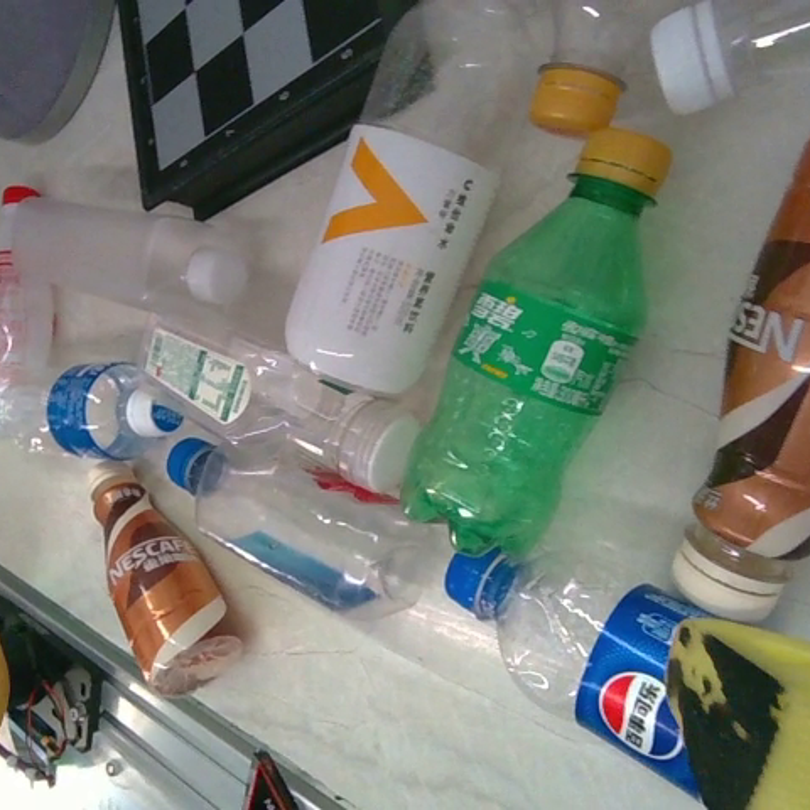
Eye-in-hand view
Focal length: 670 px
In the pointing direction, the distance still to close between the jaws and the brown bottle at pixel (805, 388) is 10.0 cm.
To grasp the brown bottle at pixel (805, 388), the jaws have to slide right.
